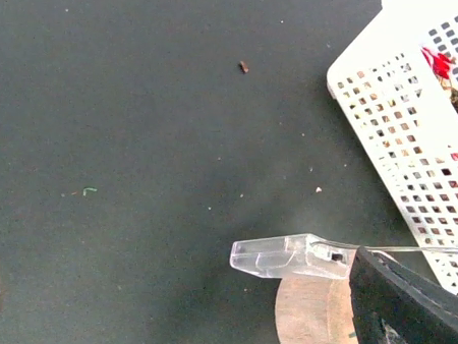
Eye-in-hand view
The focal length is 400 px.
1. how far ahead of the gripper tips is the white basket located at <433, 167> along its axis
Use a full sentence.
To be level with the white basket located at <433, 167>, the gripper must still advance 19.8 centimeters.
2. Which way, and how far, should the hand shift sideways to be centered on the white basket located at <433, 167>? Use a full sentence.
The lateral move that lines the hand up with the white basket located at <433, 167> is 19.7 centimeters to the right.
